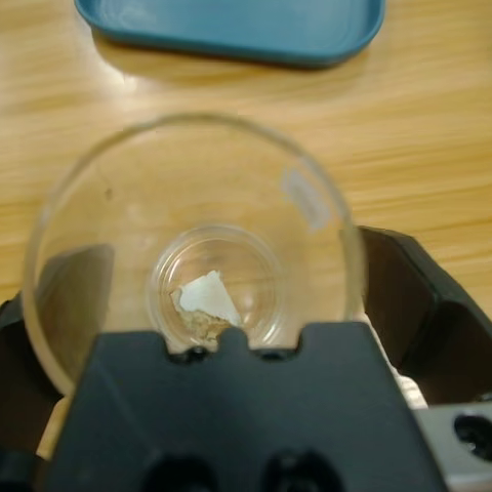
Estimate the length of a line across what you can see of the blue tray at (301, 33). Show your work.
Real size ≈ 14.4 cm
Edge pixels: (103, 33), (375, 33)
Size in the image = 375 - 103 = 272 px
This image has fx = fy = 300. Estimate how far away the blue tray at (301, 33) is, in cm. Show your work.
Distance from the camera = focal length × real size / size in the image = 300 × 14.4 / 272 = 15.9 cm
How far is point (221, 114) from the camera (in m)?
0.160
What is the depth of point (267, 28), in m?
0.168
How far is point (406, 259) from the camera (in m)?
0.084
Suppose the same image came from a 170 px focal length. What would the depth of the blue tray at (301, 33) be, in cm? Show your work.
Distance from the camera = focal length × real size / size in the image = 170 × 14.4 / 272 = 9.0 cm
